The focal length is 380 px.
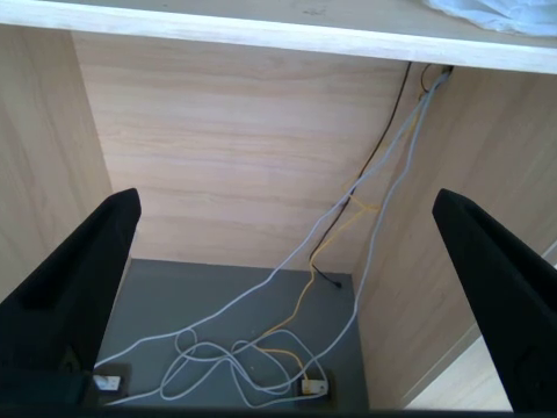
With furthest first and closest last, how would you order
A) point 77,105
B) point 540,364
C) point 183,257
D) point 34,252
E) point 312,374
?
point 183,257 > point 312,374 > point 77,105 > point 34,252 > point 540,364

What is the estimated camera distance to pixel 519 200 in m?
0.548

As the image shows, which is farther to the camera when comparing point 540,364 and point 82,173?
point 82,173

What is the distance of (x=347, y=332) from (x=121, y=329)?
652 millimetres

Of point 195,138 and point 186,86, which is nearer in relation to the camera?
point 186,86

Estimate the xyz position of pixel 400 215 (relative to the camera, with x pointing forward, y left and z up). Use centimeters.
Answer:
(92.2, -28.6, -1.7)

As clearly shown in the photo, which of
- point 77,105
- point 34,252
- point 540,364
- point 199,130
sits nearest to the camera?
point 540,364

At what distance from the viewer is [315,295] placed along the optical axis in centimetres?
120.3

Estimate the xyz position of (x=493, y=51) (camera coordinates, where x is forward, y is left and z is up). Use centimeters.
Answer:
(26.8, -14.4, 10.5)

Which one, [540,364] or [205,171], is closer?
[540,364]

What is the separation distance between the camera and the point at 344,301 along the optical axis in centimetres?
119.6

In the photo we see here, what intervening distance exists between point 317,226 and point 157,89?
0.560 meters

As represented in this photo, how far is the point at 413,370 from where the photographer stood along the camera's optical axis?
0.801 meters

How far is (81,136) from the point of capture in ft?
2.723

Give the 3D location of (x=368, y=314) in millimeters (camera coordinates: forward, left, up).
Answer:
(1084, -250, -293)

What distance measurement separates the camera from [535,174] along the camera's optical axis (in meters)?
0.523

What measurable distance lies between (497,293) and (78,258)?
10.5 cm

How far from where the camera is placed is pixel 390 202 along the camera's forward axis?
99.3 cm

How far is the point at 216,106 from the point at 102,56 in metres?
0.248

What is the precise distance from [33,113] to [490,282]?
0.747 meters

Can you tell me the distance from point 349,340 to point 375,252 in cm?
27.2

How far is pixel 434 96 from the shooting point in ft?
2.647

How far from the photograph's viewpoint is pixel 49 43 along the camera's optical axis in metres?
0.682
